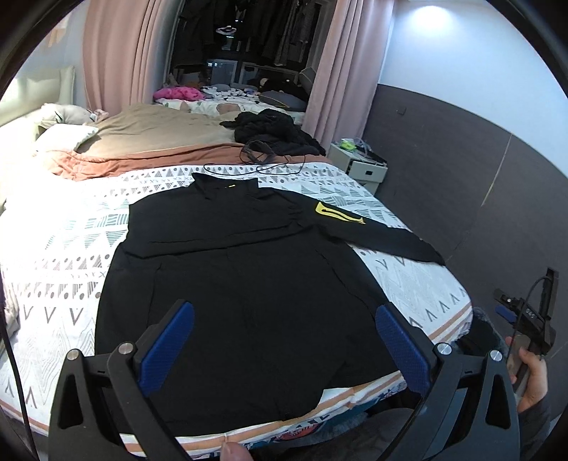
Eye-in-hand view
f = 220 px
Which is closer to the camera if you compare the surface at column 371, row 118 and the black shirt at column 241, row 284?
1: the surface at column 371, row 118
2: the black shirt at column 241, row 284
2: the black shirt at column 241, row 284
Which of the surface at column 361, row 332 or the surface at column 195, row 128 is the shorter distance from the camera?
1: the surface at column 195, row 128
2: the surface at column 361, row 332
2: the surface at column 361, row 332
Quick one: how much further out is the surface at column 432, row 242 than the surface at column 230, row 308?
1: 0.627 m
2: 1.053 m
2: 1.053 m
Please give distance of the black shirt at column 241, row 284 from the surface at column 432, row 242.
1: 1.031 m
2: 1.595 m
2: 1.595 m
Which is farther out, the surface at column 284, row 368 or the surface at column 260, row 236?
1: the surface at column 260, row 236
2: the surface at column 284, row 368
1: the surface at column 260, row 236
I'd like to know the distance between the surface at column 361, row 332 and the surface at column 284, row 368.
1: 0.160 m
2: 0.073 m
1: 0.160 m
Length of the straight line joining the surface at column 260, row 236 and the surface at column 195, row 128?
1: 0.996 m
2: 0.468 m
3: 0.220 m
1: 0.996 m
